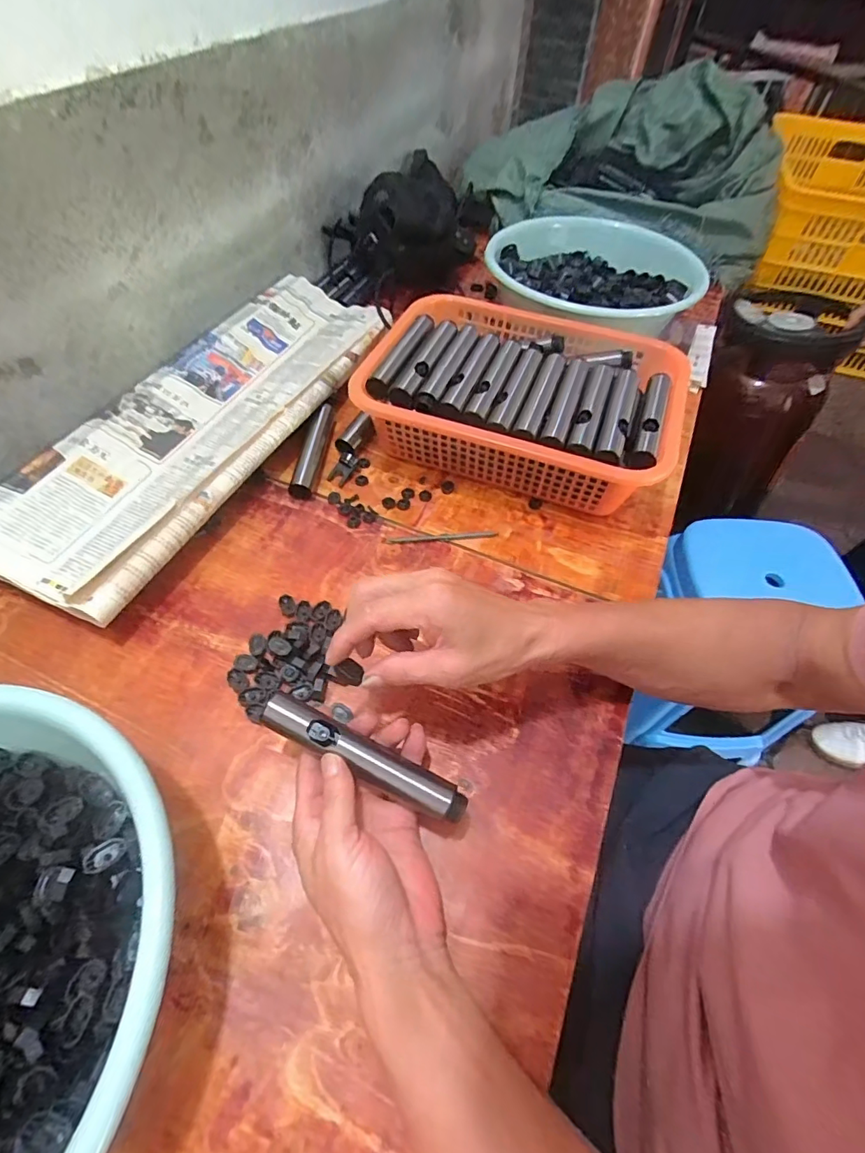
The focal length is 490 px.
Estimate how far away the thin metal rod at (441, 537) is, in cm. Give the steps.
Opposite edges: (386, 541), (496, 536)
Actual span ≈ 11.7 cm
Span in pixels = sqrt((496 - 386)^2 + (541 - 536)^2) = 110 px
Depth = focal length * actual span / span in pixels = 490 * 11.7 / 110 = 52.1 cm
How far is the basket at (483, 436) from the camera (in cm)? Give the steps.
Opposite edges: (353, 376), (680, 450)
Actual span ≈ 38.7 cm
Span in pixels = sqrt((680 - 353)^2 + (450 - 376)^2) = 335 px
Depth = focal length * actual span / span in pixels = 490 * 38.7 / 335 = 56.6 cm
